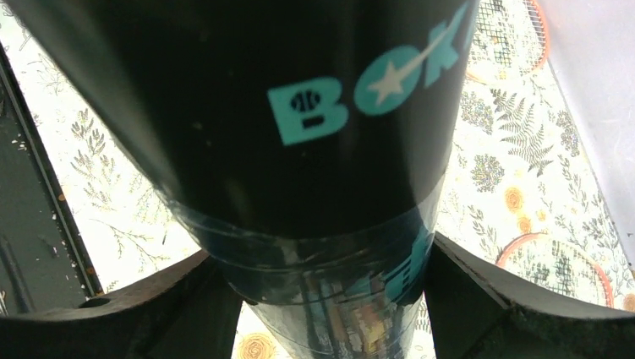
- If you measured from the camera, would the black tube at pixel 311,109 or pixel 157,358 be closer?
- The black tube at pixel 311,109.
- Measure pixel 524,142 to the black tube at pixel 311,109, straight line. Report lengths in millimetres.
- Best guess: 595 mm.
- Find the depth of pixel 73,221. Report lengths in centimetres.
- Estimated at 36.3 cm.
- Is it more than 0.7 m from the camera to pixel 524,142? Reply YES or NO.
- NO
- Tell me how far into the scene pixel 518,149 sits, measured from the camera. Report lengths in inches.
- Its depth is about 21.4 in.
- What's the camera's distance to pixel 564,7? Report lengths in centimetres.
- Estimated at 56.3 cm.
